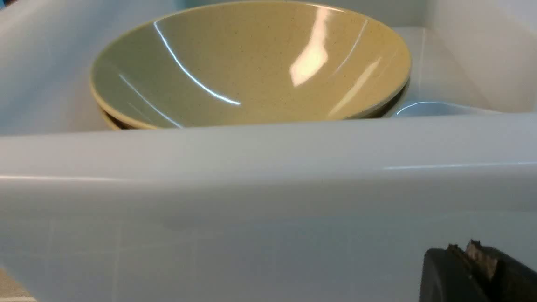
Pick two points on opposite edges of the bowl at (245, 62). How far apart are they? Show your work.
True size ≈ 21.1 cm
Edges: (91, 69), (410, 55)
Size in pixels = √((410 − 91)² + (69 − 55)²) = 319 px
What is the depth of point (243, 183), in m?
0.140
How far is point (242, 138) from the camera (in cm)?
14.9
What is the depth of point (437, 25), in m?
0.575
